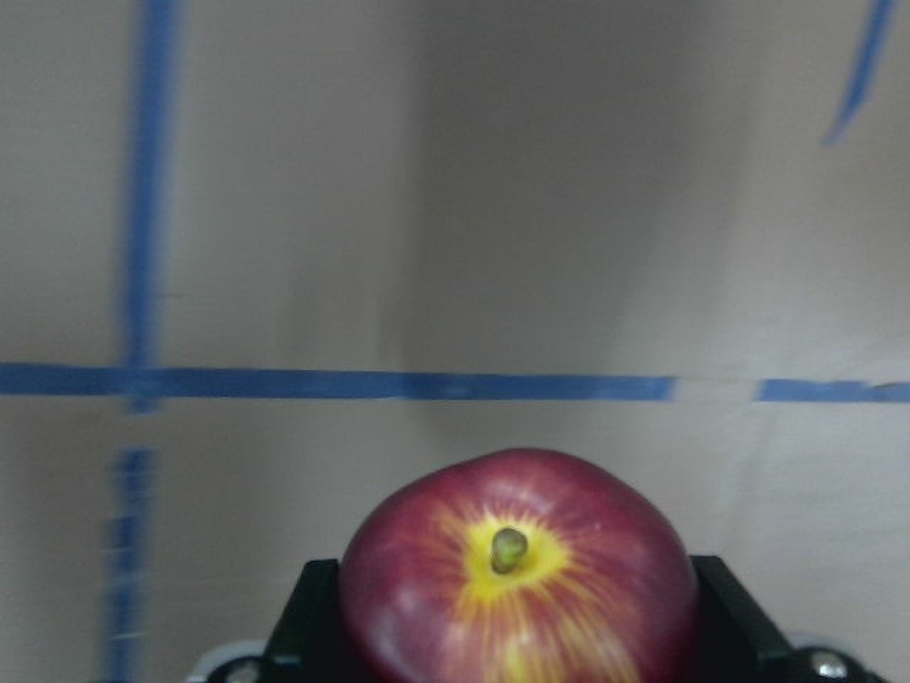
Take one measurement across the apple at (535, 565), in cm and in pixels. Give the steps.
Physical size ≈ 7.5 cm
Opposite edges: (341, 565), (691, 565)
Size in the image = 691 - 341 = 350 px
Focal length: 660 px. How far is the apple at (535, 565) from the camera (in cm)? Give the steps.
Distance = focal length * physical size / size in the image = 660 * 7.5 / 350 = 14.1 cm
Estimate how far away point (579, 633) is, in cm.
12.5
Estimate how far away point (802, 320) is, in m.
0.272
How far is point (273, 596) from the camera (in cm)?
23.7
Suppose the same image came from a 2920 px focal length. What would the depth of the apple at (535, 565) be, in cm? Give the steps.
Distance = focal length * physical size / size in the image = 2920 * 7.5 / 350 = 62.6 cm
